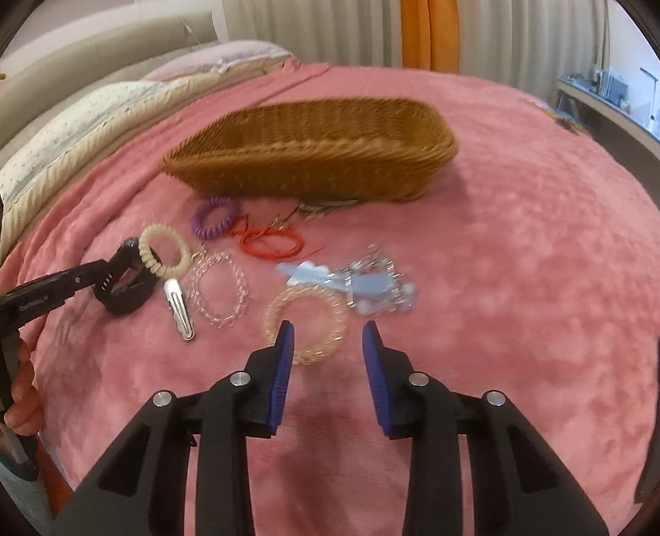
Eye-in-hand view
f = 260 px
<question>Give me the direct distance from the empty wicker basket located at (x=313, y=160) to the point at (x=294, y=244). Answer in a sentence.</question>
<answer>The estimated distance from the point at (x=294, y=244) to the empty wicker basket located at (x=313, y=160) is 65 mm.</answer>
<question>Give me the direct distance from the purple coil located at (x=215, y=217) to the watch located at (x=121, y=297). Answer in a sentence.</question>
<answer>The estimated distance from the watch located at (x=121, y=297) to the purple coil located at (x=215, y=217) is 119 mm.</answer>
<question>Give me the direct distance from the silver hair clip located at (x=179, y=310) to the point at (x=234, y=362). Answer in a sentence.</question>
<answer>The estimated distance from the point at (x=234, y=362) to the silver hair clip located at (x=179, y=310) is 61 mm.</answer>
